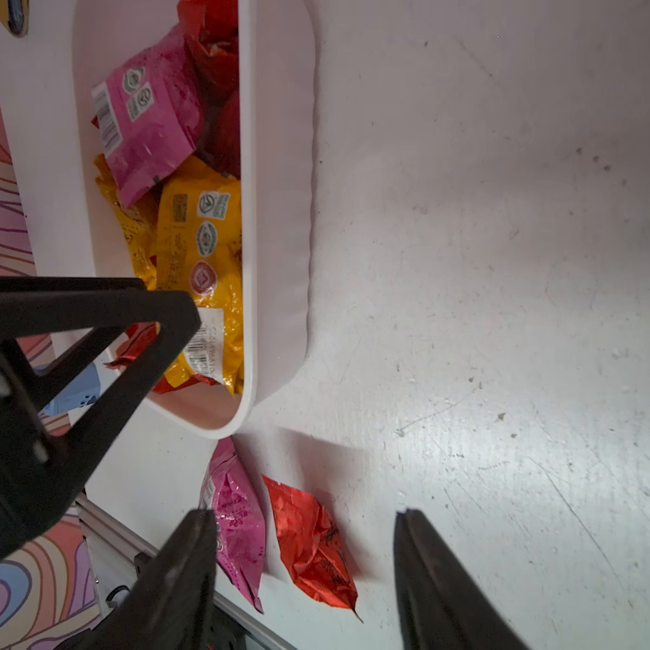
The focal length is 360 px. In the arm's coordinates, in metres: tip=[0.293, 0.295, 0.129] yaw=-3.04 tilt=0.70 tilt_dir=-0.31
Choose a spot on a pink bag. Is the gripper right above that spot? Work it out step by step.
Pink bag: at (150, 111)
Where the gripper would land: (457, 392)
Error right in the picture ≈ -0.137 m
Error up in the picture ≈ 0.129 m
Picture right, in the arm's axes = (cos(yaw), sin(yaw)) = (cos(-3.04), sin(-3.04)) = (-0.995, -0.101)
Picture up, in the arm's axes = (-sin(yaw), cos(yaw)) = (0.101, -0.995)
Move = error right · picture right + error up · picture up = -0.137 · (-0.995, -0.101) + 0.129 · (0.101, -0.995) = (0.149, -0.115) m
Goal = tip + move = (0.293, 0.295) + (0.149, -0.115) = (0.442, 0.180) m
Length of the move = √(0.149² + (-0.115)²) = 0.188 m
Lined up (within 0.02 m)? 0.188 ≥ 0.02, so no
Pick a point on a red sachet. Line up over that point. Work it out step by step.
Red sachet: at (305, 526)
Where the gripper would land: (457, 392)
Error right in the picture ≈ -0.079 m
Error up in the picture ≈ -0.096 m
Picture right, in the arm's axes = (cos(yaw), sin(yaw)) = (cos(-3.04), sin(-3.04)) = (-0.995, -0.101)
Picture up, in the arm's axes = (-sin(yaw), cos(yaw)) = (0.101, -0.995)
Move = error right · picture right + error up · picture up = -0.079 · (-0.995, -0.101) + (-0.096) · (0.101, -0.995) = (0.069, 0.103) m
Goal = tip + move = (0.293, 0.295) + (0.069, 0.103) = (0.362, 0.398) m
Length of the move = √(0.069² + 0.103²) = 0.124 m
Lined up before the move (within 0.02 m)? 0.124 ≥ 0.02, so no
